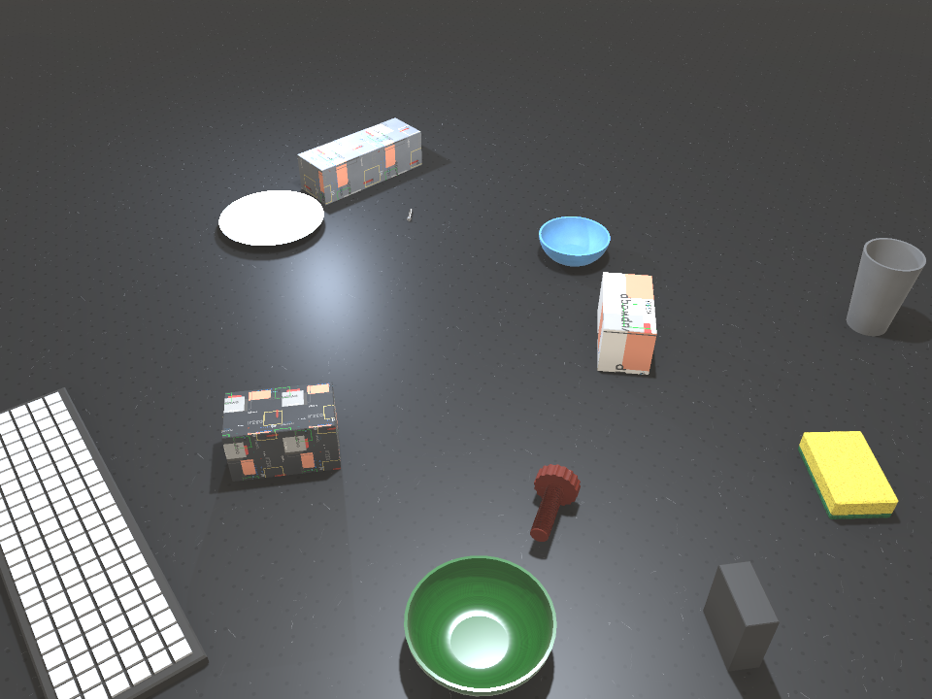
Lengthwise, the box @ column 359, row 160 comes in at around 0.217m.
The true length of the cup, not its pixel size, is 0.127m.
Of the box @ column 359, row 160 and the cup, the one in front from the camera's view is the cup.
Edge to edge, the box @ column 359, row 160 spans 0.092m.
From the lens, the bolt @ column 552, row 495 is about 0.896m away.
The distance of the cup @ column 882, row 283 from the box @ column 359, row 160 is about 0.795m.
